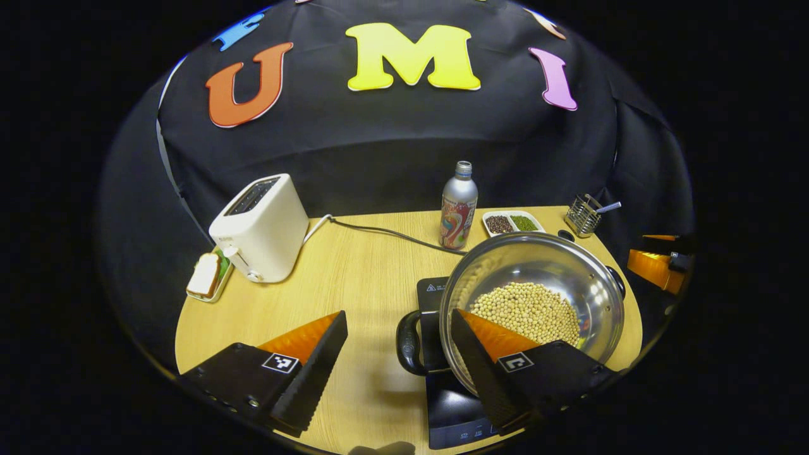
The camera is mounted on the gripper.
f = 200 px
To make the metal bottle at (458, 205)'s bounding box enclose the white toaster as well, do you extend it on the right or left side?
left

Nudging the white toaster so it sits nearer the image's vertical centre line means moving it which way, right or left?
right

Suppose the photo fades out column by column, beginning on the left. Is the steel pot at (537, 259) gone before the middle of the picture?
no

